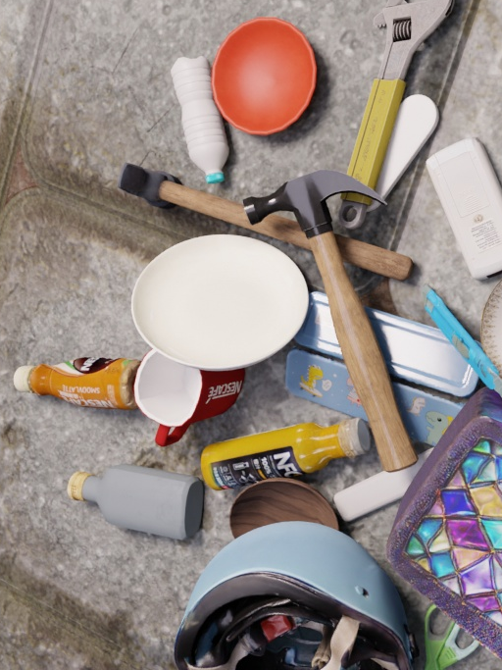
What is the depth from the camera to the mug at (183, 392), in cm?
98.3
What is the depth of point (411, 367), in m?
0.92
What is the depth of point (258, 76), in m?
0.94
